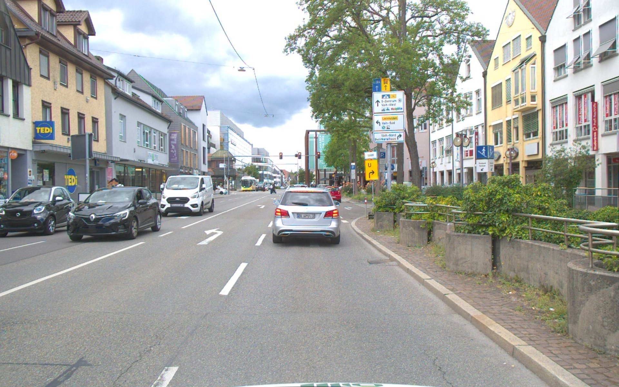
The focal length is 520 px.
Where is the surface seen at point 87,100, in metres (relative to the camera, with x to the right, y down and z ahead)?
(-14.64, -5.55, 33.59)

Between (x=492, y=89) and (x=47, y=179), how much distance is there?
37761 millimetres

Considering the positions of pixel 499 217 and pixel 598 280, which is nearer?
pixel 598 280

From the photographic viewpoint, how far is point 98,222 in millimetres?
14077

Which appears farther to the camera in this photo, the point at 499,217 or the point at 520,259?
the point at 499,217

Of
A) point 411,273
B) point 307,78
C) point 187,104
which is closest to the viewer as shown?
point 411,273

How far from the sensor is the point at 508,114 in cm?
4478

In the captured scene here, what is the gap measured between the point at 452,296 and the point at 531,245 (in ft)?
4.74

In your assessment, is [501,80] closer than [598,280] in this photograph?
No

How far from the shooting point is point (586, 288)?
4840 mm

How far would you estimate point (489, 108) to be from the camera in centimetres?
4878

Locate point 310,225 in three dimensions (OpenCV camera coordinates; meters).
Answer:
(-0.11, 0.84, 12.99)

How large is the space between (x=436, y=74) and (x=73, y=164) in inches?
860

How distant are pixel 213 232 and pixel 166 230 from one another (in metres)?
1.85

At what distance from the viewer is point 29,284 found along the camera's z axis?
773cm

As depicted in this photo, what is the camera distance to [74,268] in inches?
363

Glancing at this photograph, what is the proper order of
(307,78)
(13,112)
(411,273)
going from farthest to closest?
(307,78) > (13,112) > (411,273)

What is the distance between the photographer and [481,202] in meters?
8.55

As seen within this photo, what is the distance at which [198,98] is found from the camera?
75.3m

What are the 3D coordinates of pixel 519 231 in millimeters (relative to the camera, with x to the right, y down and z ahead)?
(3089, 586, 7858)

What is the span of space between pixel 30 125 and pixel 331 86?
15.5 metres

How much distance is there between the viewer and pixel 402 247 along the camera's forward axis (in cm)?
1236

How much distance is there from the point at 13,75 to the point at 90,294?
21652 millimetres
